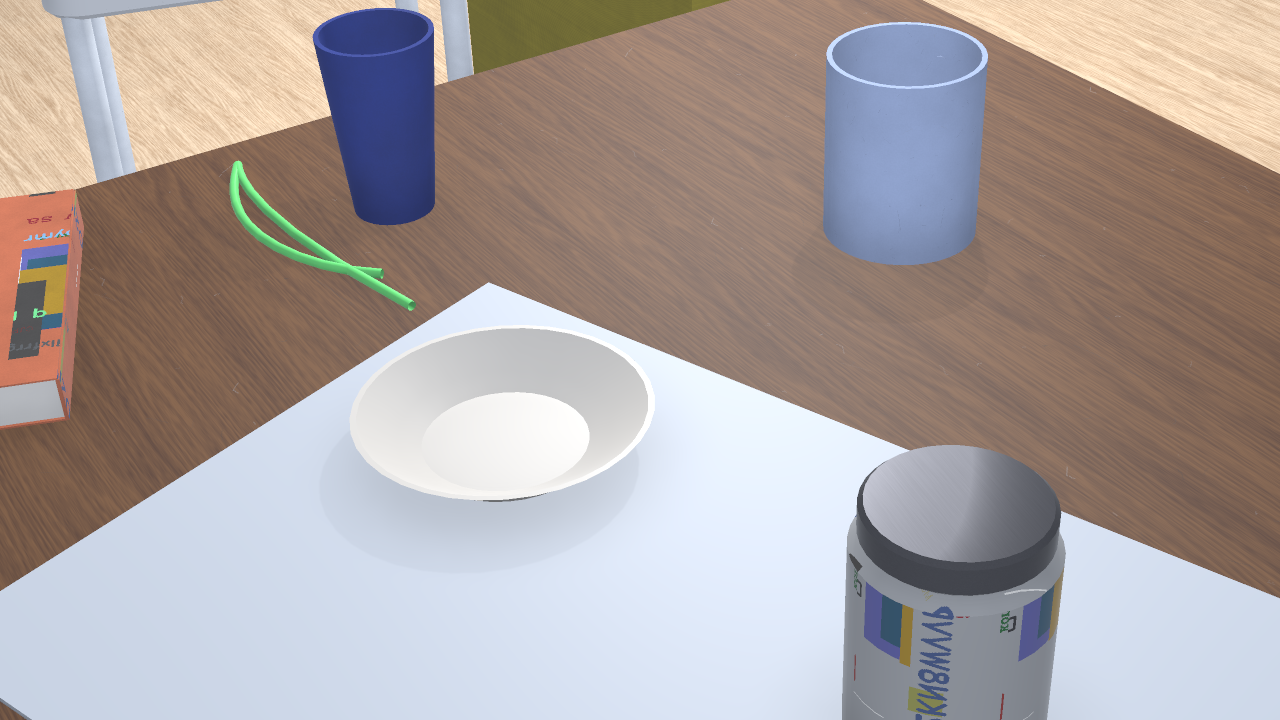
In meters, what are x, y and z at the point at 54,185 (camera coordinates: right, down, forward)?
(-0.780, -0.232, 2.495)

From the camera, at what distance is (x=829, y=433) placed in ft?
2.944

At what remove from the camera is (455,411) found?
36.11 inches

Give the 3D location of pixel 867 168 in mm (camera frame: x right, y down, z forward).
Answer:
(122, -103, 1005)

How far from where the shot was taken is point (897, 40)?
1.046 meters

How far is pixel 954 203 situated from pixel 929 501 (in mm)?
380

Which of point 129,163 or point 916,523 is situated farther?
point 129,163

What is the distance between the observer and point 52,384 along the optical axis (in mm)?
924

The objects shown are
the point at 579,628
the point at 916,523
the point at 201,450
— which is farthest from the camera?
the point at 201,450

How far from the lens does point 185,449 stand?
2.986 ft

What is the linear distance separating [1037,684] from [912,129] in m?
0.387

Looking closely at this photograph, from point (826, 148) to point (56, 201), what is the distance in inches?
17.35

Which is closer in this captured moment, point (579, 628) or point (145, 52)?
point (579, 628)

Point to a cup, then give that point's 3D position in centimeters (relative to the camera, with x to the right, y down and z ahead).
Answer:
(382, 109), at (-14.3, -13.9, 104.1)

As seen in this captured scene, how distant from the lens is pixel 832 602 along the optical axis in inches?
31.31

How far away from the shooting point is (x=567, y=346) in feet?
3.065

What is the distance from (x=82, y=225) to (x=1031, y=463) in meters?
0.569

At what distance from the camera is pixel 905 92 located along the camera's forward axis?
973 millimetres
